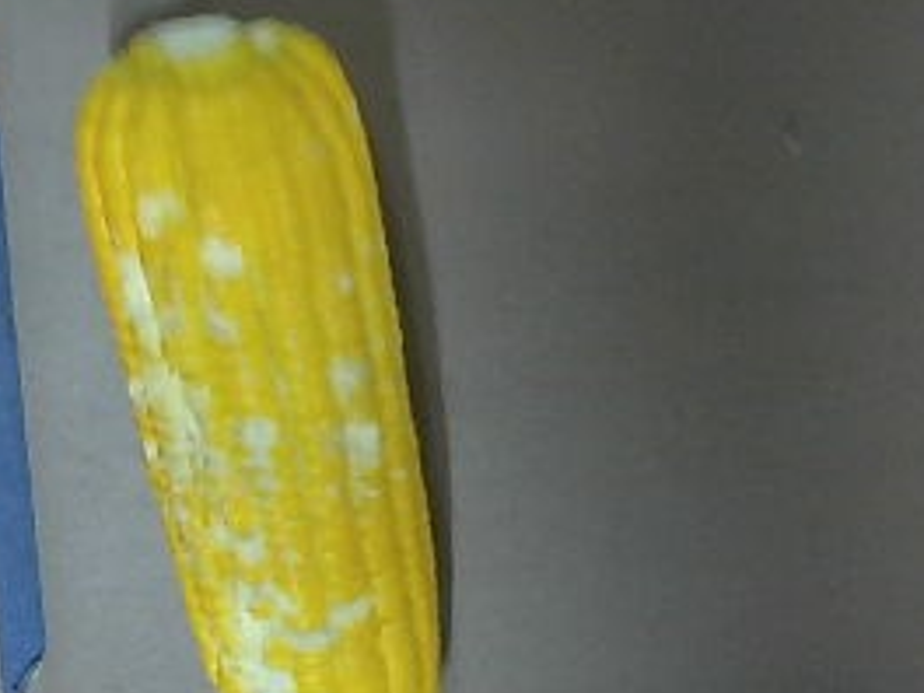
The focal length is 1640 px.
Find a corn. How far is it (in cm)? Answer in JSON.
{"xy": [225, 152], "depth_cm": 27.5}
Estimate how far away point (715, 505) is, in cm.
34.0
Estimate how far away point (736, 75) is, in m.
0.307
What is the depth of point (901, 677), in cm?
35.6
